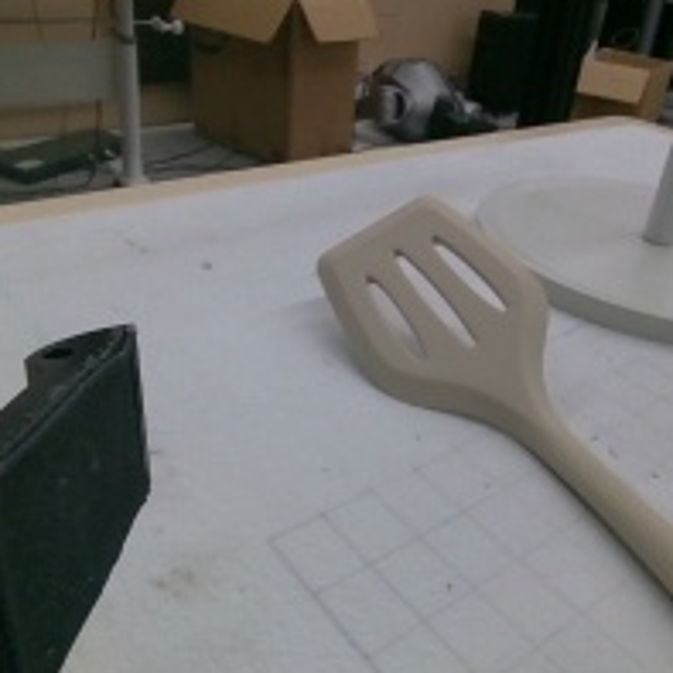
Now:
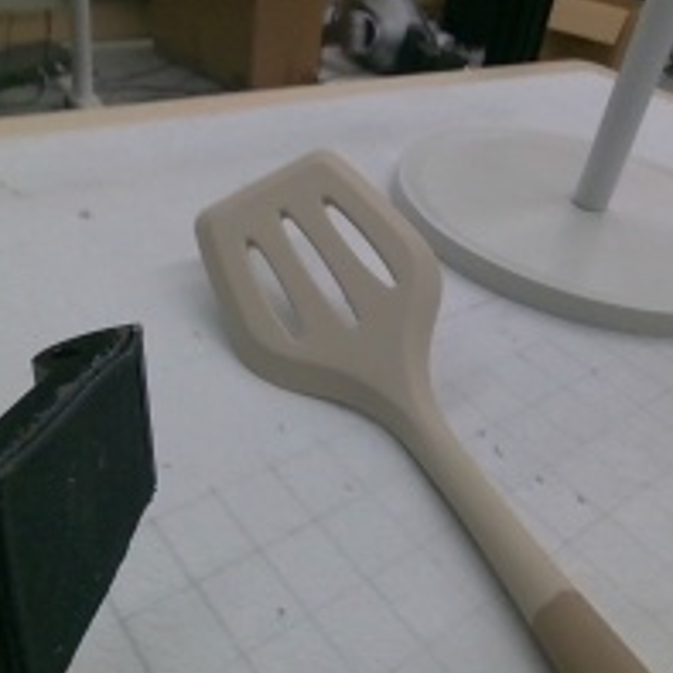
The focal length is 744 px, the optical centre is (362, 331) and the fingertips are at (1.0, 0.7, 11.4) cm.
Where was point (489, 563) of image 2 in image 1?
[625, 544]
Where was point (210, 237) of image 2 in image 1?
[333, 277]
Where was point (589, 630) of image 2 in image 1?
out of view
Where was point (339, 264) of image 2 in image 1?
[454, 294]
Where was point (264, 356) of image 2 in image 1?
[394, 377]
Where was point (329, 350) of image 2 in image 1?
[452, 368]
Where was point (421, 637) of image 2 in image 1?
[577, 604]
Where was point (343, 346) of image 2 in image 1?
[464, 365]
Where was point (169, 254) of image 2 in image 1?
[289, 296]
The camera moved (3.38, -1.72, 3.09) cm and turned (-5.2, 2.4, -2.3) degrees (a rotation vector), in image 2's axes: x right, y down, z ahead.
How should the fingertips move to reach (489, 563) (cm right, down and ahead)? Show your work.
Same point in image 1: (625, 544)
Lens distortion: small
With the camera's turn undone = (625, 544) rotated by (5.2, -2.4, 2.3) degrees = (578, 480)
Shift in x = 578 − 489 = 89 px
Pixels from centre = 578 − 362 = 216 px
Depth = (focal length × move right − pixels from centre × move ahead) ÷ shift = (744 × 3.38 − 216 × 3.09) ÷ 89 = (2514.72 − 667.44) ÷ 89 = 1847.28 ÷ 89 = 20.8 cm
Right of the camera = (x − centre x) × depth ÷ focal length = (489 − 362) × 20.8 ÷ 744 = 3.6 cm
Down from the camera = (y − centre y) × depth ÷ focal length = (563 − 331) × 20.8 ÷ 744 = 6.5 cm
Offset = (right, down, depth) − fingertips = (3.6, 6.5, 20.8) − (1.0, 0.7, 11.4) = (2.6, 5.8, 9.4) cm
If I closed now, would that point be between the fingertips? no
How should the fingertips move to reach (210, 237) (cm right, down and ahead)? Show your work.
Same point in image 1: (333, 277)
Lens distortion: small
With the camera's turn undone = (333, 277) rotated by (5.2, -2.4, 2.3) degrees = (305, 206)
Shift in x = 305 − 210 = 95 px
Pixels from centre = 305 − 362 = -57 px
Depth = (focal length × move right − pixels from centre × move ahead) ÷ shift = (744 × 3.38 − (-57) × 3.09) ÷ 95 = (2514.72 − (-176.13)) ÷ 95 = 2690.85 ÷ 95 = 28.3 cm
Right of the camera = (x − centre x) × depth ÷ focal length = (210 − 362) × 28.3 ÷ 744 = -5.8 cm
Down from the camera = (y − centre y) × depth ÷ focal length = (237 − 331) × 28.3 ÷ 744 = -3.6 cm
Offset = (right, down, depth) − fingertips = (-5.8, -3.6, 28.3) − (1.0, 0.7, 11.4) = (-6.8, -4.3, 16.9) cm
If I closed now, would that point be between the fingertips? no
